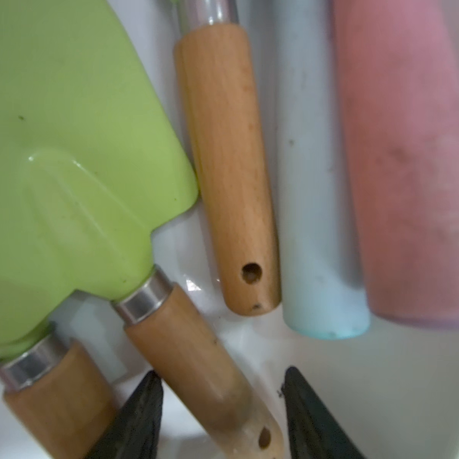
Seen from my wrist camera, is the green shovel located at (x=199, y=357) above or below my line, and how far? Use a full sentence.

In the gripper's frame, the green shovel located at (x=199, y=357) sits relative to its pointing line, up or down, at 1.5 cm up.

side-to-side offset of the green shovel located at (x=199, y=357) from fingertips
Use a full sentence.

Compared with the fingertips, the green shovel located at (x=199, y=357) sits off to the side by 0.8 cm left.

